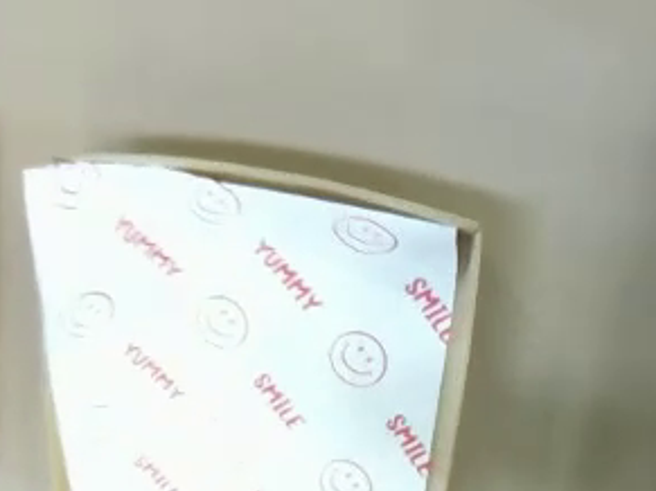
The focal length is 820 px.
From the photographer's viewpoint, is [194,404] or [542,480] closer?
[542,480]

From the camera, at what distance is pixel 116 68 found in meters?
0.255

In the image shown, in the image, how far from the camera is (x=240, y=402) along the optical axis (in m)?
0.258

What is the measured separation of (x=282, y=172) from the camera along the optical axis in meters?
0.224

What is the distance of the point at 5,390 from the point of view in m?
0.304

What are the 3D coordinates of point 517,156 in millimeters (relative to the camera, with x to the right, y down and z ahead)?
(49, -24, 210)

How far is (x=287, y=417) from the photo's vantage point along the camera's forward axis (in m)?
0.253

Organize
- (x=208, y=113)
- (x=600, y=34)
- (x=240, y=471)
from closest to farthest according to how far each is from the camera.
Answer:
1. (x=600, y=34)
2. (x=208, y=113)
3. (x=240, y=471)

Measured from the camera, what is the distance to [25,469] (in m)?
0.309

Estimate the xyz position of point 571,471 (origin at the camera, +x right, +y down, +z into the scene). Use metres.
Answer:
(0.069, 0.065, 0.220)

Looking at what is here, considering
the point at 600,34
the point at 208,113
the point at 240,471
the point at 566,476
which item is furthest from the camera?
the point at 240,471

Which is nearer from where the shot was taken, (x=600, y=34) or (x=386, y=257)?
(x=600, y=34)

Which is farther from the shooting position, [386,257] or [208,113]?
[208,113]

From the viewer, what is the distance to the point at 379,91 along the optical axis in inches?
8.73

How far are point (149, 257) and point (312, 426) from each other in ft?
0.236

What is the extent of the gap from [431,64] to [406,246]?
0.049 m

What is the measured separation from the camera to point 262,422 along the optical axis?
10.10 inches

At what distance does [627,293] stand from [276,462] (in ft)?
0.408

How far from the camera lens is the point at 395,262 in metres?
0.222

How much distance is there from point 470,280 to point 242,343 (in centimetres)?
7.6

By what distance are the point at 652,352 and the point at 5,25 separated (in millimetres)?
238

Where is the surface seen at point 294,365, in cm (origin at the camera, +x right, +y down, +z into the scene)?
(-1.1, 3.6, 24.8)

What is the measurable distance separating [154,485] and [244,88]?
0.142 metres
